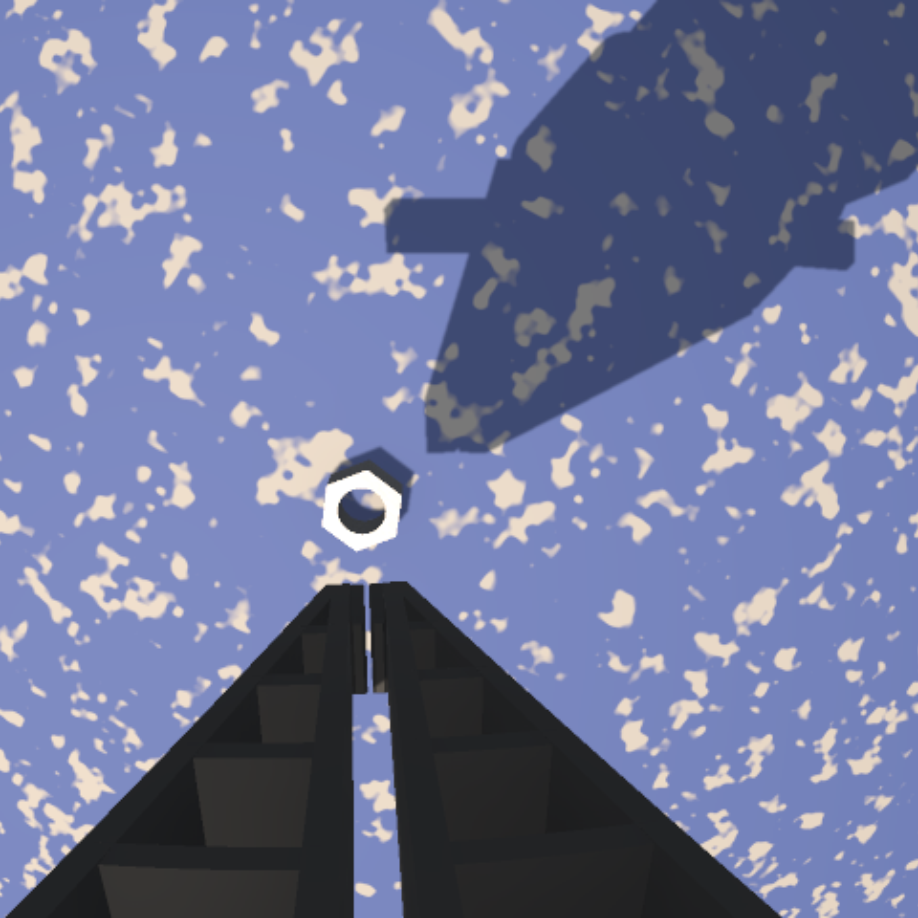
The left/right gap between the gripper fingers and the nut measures 0.002 m to the left.
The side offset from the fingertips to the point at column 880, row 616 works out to 0.133 m to the right.
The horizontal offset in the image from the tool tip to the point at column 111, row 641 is 0.063 m to the left.
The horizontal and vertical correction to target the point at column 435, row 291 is 0.015 m to the right and 0.051 m up.
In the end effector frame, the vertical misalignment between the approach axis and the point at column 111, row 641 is 0.034 m down.
